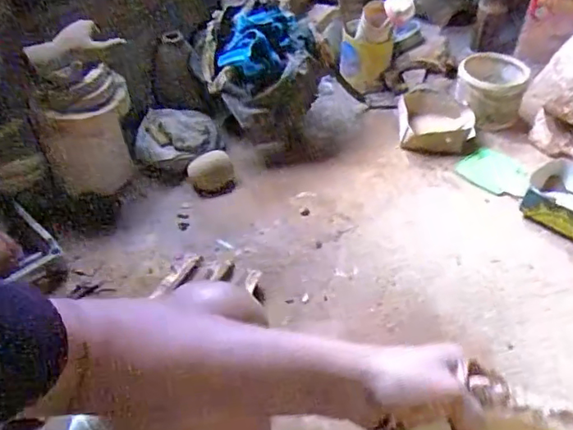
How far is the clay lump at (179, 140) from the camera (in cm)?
139.7
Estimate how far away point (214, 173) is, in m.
1.300
